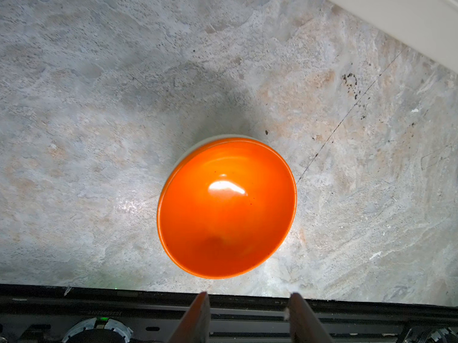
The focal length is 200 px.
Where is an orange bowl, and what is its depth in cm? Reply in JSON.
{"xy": [227, 202], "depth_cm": 18.2}
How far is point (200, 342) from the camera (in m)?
0.077
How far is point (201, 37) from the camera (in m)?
0.188
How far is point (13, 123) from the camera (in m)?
0.172
